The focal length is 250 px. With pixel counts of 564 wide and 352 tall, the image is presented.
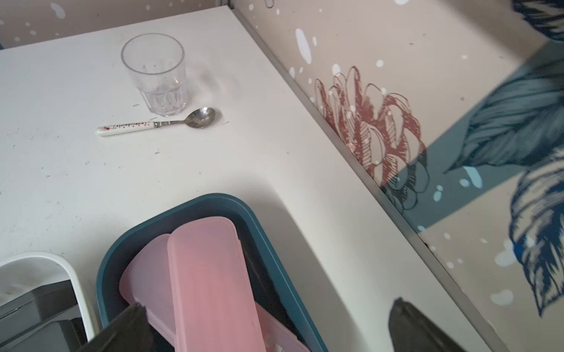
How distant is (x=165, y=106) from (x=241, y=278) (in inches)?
10.61

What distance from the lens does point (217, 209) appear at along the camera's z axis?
0.30 m

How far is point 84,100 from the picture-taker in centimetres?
38.3

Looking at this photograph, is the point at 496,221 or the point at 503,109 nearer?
the point at 503,109

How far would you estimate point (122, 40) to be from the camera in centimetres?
45.8

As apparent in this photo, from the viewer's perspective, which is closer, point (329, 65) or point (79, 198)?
point (79, 198)

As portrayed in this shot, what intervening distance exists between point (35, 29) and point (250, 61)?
1.328ft

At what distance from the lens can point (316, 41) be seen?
1.552 ft

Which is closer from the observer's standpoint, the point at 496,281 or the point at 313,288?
the point at 313,288

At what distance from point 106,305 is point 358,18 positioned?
472mm

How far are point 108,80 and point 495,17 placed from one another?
0.54m

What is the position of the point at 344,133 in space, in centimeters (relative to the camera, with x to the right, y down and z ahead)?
(11.9, -7.8, 49.2)

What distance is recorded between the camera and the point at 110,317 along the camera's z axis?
8.62 inches

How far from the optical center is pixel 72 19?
460 mm

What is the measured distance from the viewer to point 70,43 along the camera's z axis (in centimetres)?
43.0

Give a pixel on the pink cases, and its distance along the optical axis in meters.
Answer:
(212, 299), 0.250 meters

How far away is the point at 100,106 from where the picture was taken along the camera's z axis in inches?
15.13

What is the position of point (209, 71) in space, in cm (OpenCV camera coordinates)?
(-13.8, -18.5, 46.5)
